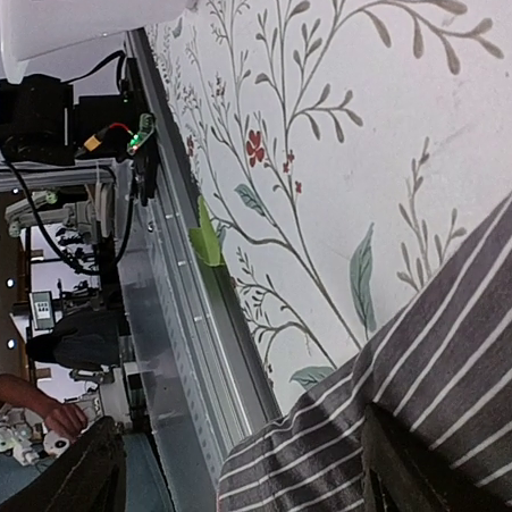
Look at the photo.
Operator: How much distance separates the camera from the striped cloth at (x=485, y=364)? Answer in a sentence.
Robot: The striped cloth at (x=485, y=364) appears at a camera distance of 5.7 centimeters.
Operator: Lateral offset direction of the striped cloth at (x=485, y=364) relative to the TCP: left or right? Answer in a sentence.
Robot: Horizontally, the striped cloth at (x=485, y=364) is offset from the gripper to the right.
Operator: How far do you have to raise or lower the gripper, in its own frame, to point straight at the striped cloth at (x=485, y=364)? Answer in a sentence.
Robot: Seen from the wrist camera, the striped cloth at (x=485, y=364) sits off the gripper axis vertically, at 4.2 centimeters up.
